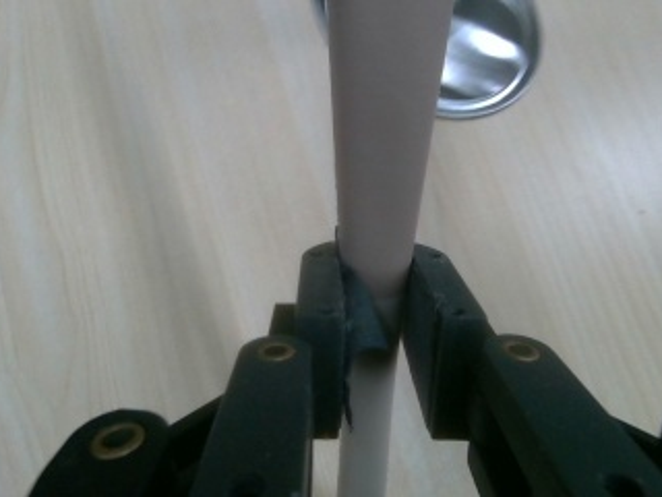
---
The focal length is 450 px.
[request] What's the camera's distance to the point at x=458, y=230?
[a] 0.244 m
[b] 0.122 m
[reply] a
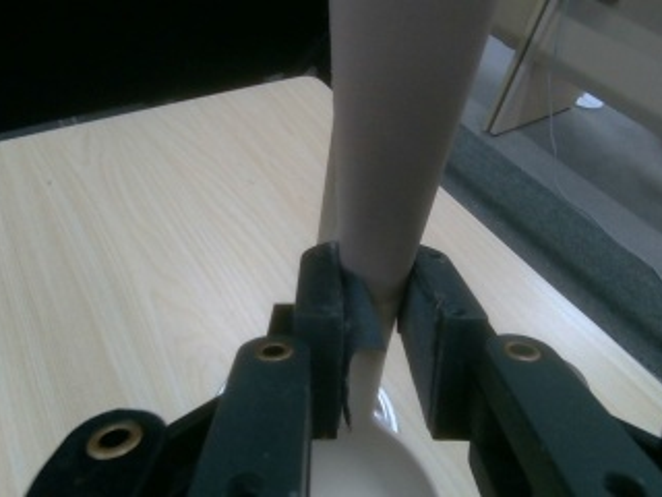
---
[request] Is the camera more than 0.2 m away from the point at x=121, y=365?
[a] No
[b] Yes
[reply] b
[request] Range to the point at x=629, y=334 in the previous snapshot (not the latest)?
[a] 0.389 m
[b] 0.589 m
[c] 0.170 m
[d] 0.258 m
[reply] d
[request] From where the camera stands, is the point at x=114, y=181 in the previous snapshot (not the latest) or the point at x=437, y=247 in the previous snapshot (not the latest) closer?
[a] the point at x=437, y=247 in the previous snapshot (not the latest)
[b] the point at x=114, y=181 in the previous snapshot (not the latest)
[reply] b
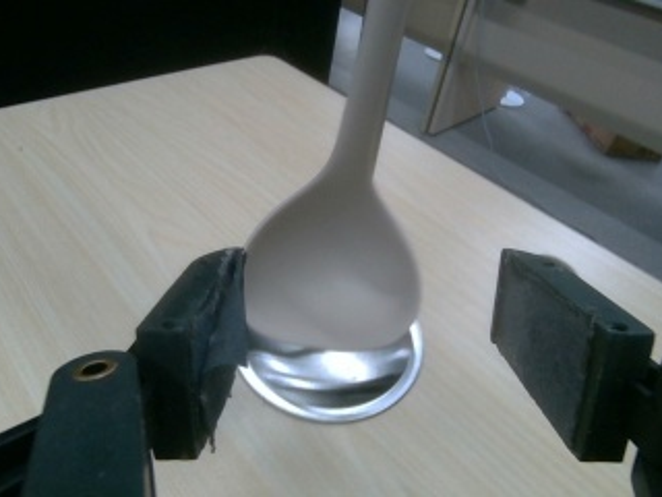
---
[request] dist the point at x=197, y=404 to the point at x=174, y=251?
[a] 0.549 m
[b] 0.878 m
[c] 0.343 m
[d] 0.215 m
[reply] c
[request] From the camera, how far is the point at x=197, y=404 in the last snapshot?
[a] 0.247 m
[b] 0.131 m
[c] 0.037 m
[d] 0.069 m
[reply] d
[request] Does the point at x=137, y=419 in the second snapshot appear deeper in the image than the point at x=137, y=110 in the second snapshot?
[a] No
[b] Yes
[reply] a
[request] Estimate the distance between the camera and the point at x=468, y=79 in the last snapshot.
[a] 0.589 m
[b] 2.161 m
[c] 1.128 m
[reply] b
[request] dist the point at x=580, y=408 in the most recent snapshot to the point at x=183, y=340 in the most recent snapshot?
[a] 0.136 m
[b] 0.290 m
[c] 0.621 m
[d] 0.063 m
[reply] d
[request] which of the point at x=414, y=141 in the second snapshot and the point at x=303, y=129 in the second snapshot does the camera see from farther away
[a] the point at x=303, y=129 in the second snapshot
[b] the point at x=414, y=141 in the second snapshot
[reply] a
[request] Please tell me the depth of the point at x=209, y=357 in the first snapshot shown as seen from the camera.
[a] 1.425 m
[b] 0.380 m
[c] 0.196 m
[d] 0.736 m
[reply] c
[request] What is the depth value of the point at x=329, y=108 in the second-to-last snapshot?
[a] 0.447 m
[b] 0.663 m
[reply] b
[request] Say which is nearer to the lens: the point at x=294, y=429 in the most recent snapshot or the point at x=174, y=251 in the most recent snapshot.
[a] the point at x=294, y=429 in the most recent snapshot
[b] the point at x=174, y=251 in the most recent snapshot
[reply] a
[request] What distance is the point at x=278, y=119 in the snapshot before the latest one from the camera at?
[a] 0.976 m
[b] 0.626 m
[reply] b
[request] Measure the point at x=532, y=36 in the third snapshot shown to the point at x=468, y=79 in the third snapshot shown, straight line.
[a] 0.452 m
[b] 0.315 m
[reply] a
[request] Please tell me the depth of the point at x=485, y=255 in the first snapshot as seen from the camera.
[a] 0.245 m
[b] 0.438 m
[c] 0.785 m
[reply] a
